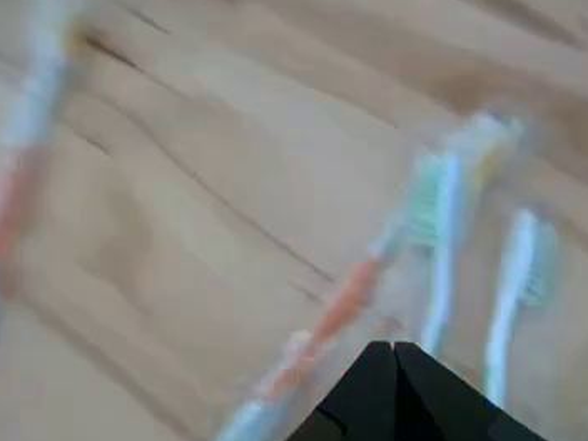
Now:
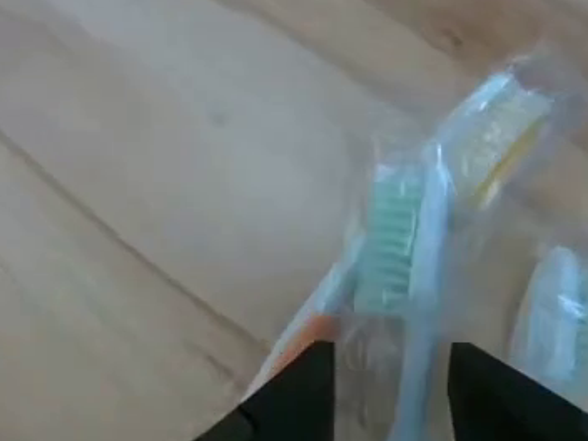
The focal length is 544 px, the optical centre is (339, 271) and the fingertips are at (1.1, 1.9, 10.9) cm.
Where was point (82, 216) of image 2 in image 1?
[228, 209]
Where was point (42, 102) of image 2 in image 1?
[206, 145]
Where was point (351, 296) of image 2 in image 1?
[398, 242]
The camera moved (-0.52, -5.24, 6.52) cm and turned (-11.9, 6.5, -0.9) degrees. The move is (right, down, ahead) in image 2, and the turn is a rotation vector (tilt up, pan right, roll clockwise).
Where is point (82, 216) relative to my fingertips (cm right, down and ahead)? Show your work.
In image 1: (228, 209)
Lens distortion: small
Without the rotation = (228, 209) rotated by (11.9, -6.5, 0.9) degrees = (157, 84)
Parallax in y = 84 − 216 = -132 px
Pixels from centre = 84 − 271 = -187 px
Depth = (focal length × move down − pixels from centre × move ahead) ÷ parallax = (544 × (-5.24) − (-187) × 6.52) ÷ (-132) = (-2850.56 − (-1219.24)) ÷ (-132) = -1631.32 ÷ (-132) = 12.4 cm
Right of the camera = (x − centre x) × depth ÷ focal length = (82 − 339) × 12.4 ÷ 544 = -5.9 cm
Down from the camera = (y − centre y) × depth ÷ focal length = (216 − 271) × 12.4 ÷ 544 = -1.3 cm
Offset = (right, down, depth) − fingertips = (-5.9, -1.3, 12.4) − (1.1, 1.9, 10.9) = (-7.0, -3.2, 1.5) cm
Would closing now pinch that exact spot? no
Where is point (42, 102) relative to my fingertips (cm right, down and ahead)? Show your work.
In image 1: (206, 145)
Lens distortion: small
Without the rotation = (206, 145) rotated by (11.9, -6.5, 0.9) degrees = (128, 8)
Parallax in y = 8 − 102 = -94 px
Pixels from centre = 8 − 271 = -263 px
Depth = (focal length × move down − pixels from centre × move ahead) ÷ parallax = (544 × (-5.24) − (-263) × 6.52) ÷ (-94) = (-2850.56 − (-1714.76)) ÷ (-94) = -1135.8 ÷ (-94) = 12.1 cm
Right of the camera = (x − centre x) × depth ÷ focal length = (42 − 339) × 12.1 ÷ 544 = -6.6 cm
Down from the camera = (y − centre y) × depth ÷ focal length = (102 − 271) × 12.1 ÷ 544 = -3.8 cm
Offset = (right, down, depth) − fingertips = (-6.6, -3.8, 12.1) − (1.1, 1.9, 10.9) = (-7.7, -5.7, 1.2) cm
Would closing now pinch that exact spot? no
